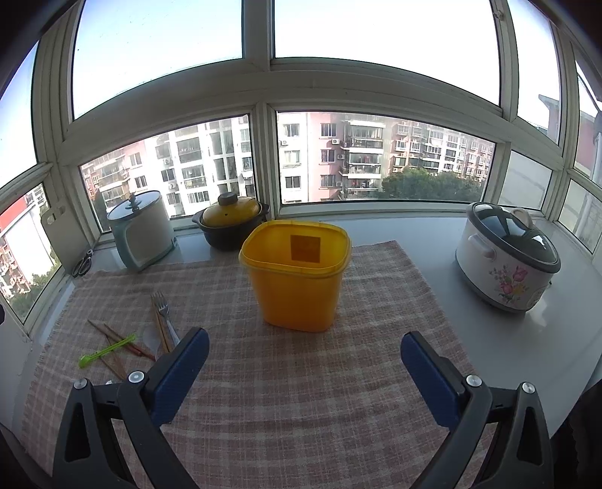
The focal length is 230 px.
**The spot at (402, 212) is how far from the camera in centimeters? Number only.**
70.5

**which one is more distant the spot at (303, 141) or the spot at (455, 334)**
spot at (303, 141)

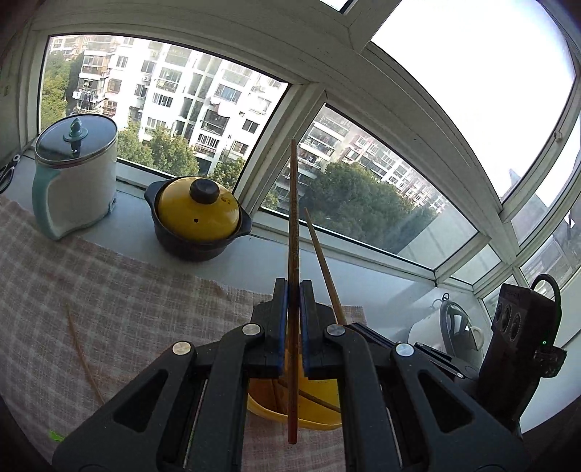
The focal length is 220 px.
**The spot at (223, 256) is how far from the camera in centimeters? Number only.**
42.3

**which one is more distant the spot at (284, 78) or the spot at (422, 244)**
spot at (422, 244)

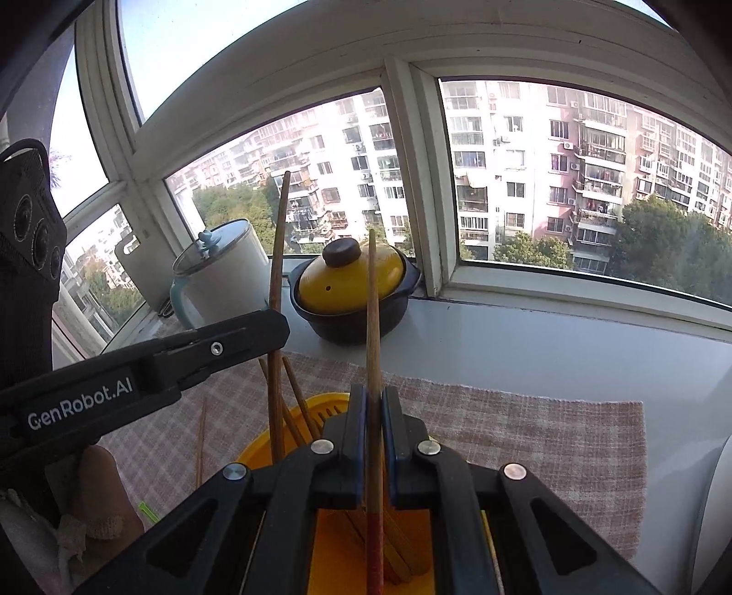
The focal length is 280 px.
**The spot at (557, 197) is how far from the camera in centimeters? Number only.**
29.3

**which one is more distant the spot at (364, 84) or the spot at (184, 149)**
spot at (184, 149)

